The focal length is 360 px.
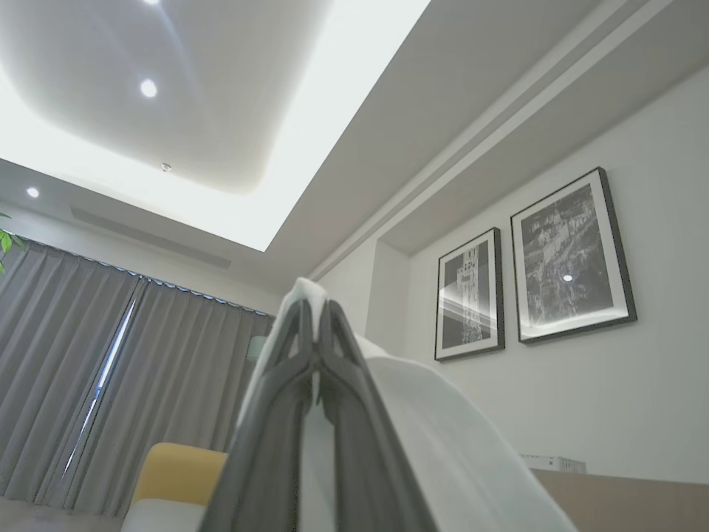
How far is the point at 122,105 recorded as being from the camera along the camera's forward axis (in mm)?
2102

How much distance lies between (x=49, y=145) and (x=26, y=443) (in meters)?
2.307

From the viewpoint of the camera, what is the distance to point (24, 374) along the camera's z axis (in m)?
2.571

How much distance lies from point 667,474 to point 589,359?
1.254 feet

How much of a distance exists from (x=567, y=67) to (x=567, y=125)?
0.220 metres

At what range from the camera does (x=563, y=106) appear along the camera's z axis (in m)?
1.533

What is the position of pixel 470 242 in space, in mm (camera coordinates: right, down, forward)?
(602, -120, 1985)

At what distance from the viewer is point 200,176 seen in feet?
8.385

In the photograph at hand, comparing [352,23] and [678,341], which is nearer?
[678,341]

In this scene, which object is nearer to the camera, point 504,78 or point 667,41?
point 667,41

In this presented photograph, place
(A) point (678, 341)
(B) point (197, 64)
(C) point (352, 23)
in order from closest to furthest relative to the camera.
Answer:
(A) point (678, 341) < (C) point (352, 23) < (B) point (197, 64)

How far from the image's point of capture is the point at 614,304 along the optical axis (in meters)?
1.247

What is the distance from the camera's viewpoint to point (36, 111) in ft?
7.065

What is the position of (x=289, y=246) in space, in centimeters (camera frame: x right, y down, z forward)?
(-55.2, -16.6, 305.5)

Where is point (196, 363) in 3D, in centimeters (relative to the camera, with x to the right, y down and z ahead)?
(-150.4, 93.7, 327.1)

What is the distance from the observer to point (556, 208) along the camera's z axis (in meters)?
1.600

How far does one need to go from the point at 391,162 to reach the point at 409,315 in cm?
92.3

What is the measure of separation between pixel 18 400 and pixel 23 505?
0.786m

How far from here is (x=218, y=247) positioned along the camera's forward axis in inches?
127.92

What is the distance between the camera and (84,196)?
2799 mm

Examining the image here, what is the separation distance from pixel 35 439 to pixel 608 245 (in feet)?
12.594

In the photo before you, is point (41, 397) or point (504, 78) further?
point (41, 397)

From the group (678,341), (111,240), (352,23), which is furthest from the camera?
(111,240)
